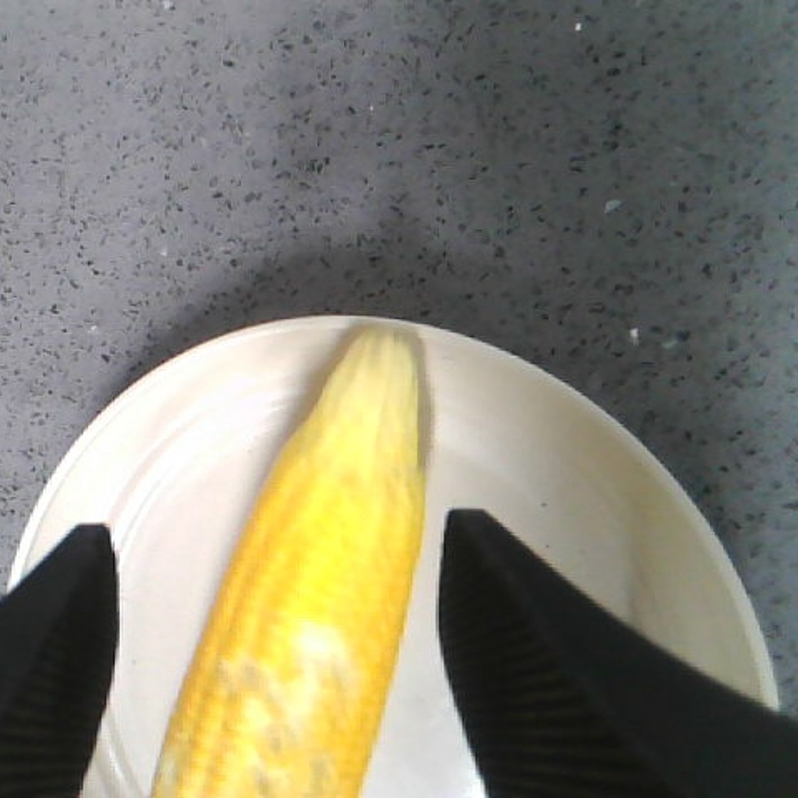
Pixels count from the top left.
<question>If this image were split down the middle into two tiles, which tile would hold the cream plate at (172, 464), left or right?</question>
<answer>left</answer>
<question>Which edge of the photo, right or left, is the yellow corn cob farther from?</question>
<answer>right</answer>
